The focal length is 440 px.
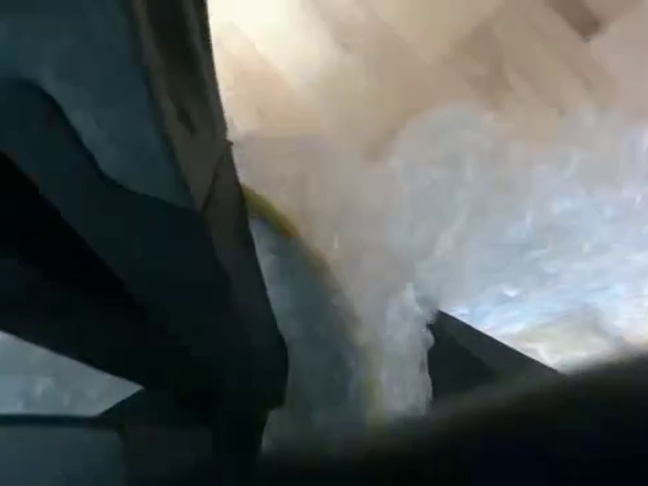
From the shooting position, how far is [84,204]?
3.7 cm

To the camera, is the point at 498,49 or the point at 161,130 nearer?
the point at 161,130

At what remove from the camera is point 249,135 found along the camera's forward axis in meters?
0.153

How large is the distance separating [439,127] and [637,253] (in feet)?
0.241

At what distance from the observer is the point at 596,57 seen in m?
0.147

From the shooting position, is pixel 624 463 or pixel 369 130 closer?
pixel 624 463

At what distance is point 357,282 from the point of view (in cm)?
14.4

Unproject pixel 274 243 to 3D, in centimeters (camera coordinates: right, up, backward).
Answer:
(-1.7, 0.0, -14.6)

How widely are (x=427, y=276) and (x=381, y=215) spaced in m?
0.025

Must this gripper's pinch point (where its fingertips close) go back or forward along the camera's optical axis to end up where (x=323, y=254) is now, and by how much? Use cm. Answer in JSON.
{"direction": "forward", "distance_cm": 3.6}

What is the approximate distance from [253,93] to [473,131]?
3.00 inches

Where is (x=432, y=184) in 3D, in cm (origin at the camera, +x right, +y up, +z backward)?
(3.5, 1.9, -14.4)

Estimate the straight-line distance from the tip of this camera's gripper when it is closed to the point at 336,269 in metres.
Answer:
0.037

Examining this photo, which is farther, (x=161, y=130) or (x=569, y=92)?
(x=569, y=92)

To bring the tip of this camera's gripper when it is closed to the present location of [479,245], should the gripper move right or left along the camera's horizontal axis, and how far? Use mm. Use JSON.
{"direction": "right", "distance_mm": 46}

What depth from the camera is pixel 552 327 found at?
14.4 cm

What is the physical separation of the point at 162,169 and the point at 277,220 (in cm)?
10.9

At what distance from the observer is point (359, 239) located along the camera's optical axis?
0.145 m

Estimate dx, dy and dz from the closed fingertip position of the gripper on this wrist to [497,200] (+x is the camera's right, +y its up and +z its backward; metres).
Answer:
(0.051, 0.033, -0.034)

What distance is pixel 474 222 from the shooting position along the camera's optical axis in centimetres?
14.4

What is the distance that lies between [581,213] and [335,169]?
0.079m

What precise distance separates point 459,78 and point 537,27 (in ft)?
0.102

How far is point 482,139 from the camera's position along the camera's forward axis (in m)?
0.145

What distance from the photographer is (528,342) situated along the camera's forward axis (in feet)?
0.473

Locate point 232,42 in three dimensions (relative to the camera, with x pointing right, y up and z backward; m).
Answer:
(-0.033, 0.072, -0.156)
